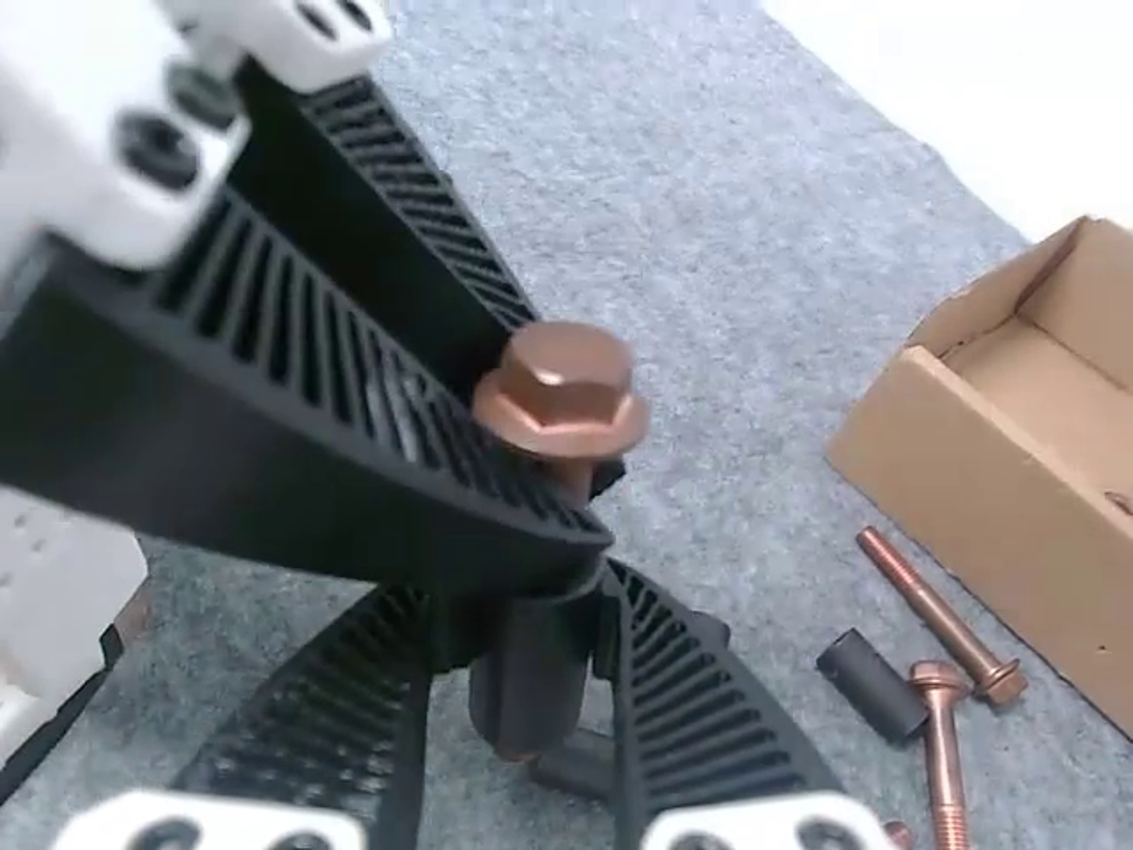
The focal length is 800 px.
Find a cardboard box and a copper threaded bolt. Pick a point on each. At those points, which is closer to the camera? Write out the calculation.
Cardboard box: at (988, 438), depth ≈ 27.5 cm
Copper threaded bolt: at (560, 402), depth ≈ 9.4 cm
Compare the depths: 9.4 < 27.5
Answer: copper threaded bolt
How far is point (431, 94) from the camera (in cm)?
42.7
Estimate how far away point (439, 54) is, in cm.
45.3
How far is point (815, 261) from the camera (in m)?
0.418
